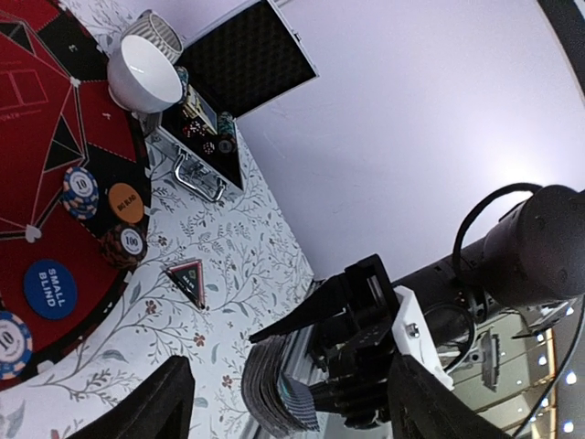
Input: Does the white bowl at (144, 71) fall at a range of less than 0.29 metres from the camera? True or false?
Output: false
Input: Camera-to-pixel (126, 339) range, in meters? Leave out the unit.
Output: 0.240
Input: Could you estimate how far pixel (173, 292) is from the camera, in meters? Leave out the unit.
Output: 0.326
Input: For this image, is the camera closer to pixel (126, 294) or not, when compared with pixel (39, 250)? True or false?
Output: false
Input: Estimate depth: pixel (181, 218). Report lengths in meters. Leave out the unit.
Output: 0.401
Input: What's the camera depth reading for pixel (86, 417), in meters? Leave out the unit.
Output: 0.166
